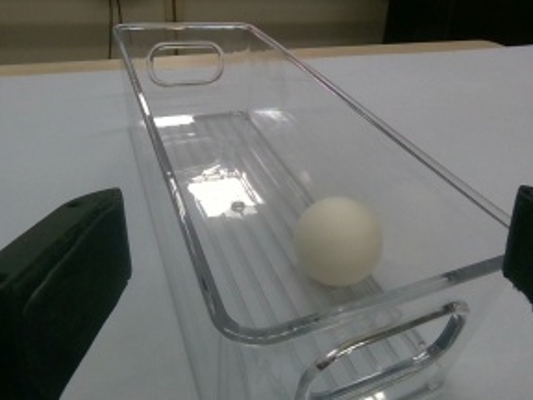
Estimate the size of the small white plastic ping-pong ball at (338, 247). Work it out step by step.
Real size ~ 3.9 cm
Endpoints: (338, 197), (338, 284)
Apparent size = 284 - 197 = 87 px
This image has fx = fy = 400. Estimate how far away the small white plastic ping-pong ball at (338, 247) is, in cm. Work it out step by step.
Depth = focal length * real size / apparent size = 400 * 3.9 / 87 = 17.9 cm
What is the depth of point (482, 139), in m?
0.348
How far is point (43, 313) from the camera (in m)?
0.061
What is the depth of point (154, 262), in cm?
20.5
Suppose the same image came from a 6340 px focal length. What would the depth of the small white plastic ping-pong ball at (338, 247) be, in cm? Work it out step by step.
Depth = focal length * real size / apparent size = 6340 * 3.9 / 87 = 284.2 cm
